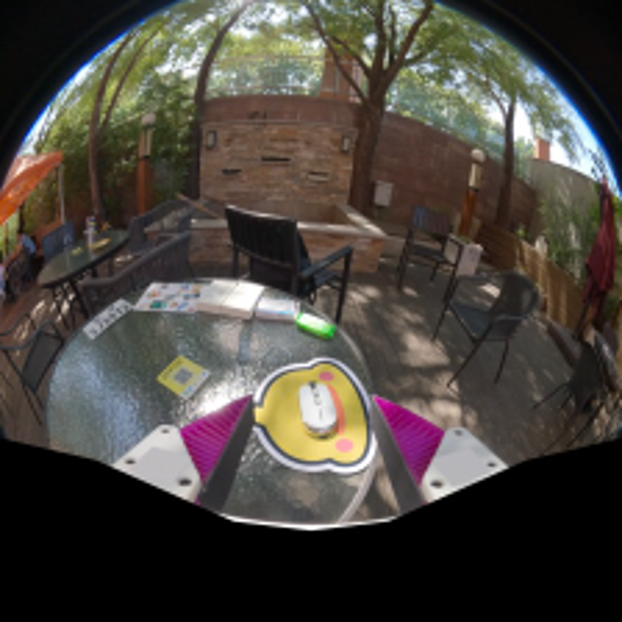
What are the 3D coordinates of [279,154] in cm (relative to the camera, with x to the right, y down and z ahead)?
(-52.4, -252.7, 332.3)

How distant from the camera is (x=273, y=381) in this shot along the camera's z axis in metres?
0.435

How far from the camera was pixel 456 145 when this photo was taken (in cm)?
333.3

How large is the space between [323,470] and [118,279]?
912mm

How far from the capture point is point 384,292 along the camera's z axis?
2306 millimetres

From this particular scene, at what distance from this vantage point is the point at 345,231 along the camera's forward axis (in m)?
2.357

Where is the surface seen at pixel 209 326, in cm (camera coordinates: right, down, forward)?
(-24.1, 3.8, 54.1)

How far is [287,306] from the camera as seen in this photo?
0.617 metres

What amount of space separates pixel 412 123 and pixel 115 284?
4.914 metres

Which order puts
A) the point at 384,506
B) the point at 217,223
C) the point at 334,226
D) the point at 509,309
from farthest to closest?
1. the point at 334,226
2. the point at 217,223
3. the point at 509,309
4. the point at 384,506

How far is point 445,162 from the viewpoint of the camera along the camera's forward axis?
3586mm

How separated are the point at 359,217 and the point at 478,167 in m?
2.293

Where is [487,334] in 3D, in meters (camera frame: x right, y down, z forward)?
(0.989, 0.137, 1.095)

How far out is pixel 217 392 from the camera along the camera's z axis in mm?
394

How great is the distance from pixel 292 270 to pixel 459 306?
1162 mm

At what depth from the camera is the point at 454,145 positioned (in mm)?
3341

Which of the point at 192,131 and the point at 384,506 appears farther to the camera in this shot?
the point at 192,131

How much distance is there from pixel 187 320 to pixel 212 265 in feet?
6.604

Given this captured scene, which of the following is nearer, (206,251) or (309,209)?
(206,251)

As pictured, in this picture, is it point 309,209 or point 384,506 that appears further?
point 309,209

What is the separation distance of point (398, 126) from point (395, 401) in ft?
14.594

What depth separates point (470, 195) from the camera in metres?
2.925

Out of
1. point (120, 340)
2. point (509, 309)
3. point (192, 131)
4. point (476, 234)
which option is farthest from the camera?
point (476, 234)
